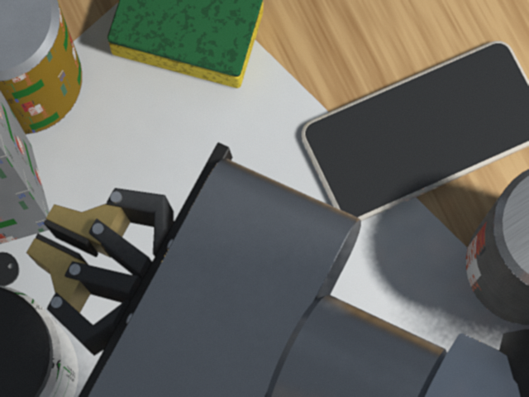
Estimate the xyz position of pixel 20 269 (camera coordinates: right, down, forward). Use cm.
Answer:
(-14.9, 4.3, 83.4)

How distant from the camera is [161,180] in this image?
84.8 centimetres

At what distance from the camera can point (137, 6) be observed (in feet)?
2.773

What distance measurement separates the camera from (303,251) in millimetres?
539

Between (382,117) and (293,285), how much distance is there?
0.332 m

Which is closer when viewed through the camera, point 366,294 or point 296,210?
point 296,210

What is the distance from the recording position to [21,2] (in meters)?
0.759

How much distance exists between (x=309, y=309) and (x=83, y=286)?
9.7cm

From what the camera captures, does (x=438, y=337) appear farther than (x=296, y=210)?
Yes

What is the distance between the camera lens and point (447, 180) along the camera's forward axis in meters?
0.842

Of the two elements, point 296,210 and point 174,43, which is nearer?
point 296,210

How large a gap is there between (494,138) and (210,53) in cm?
18.4

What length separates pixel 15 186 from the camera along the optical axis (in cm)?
73.3

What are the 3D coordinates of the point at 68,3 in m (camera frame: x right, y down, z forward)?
(-0.126, -0.125, 0.877)

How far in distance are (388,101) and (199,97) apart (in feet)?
0.390

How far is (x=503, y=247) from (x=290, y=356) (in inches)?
9.76

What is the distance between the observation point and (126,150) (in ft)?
2.798

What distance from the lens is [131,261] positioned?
54.6 cm

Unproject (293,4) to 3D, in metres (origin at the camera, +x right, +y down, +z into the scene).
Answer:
(0.018, -0.124, 0.877)

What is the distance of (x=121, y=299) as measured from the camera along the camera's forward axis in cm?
56.0

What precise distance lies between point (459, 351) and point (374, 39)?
398mm
